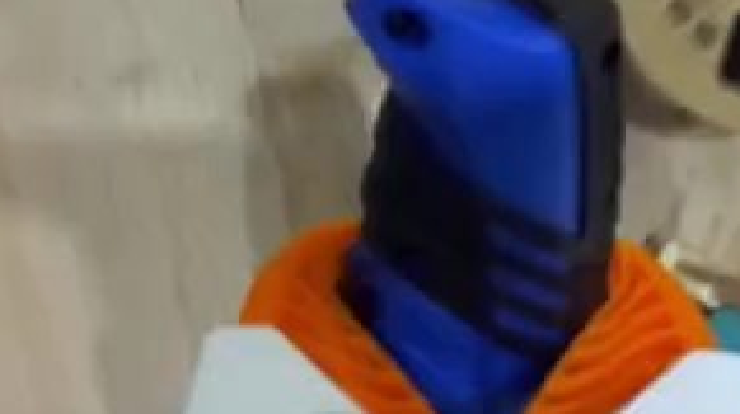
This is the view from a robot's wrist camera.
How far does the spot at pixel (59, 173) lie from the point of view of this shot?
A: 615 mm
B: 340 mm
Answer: B
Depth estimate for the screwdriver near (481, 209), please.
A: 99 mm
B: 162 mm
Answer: B
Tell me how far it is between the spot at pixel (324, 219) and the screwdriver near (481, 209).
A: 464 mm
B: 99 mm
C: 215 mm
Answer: C
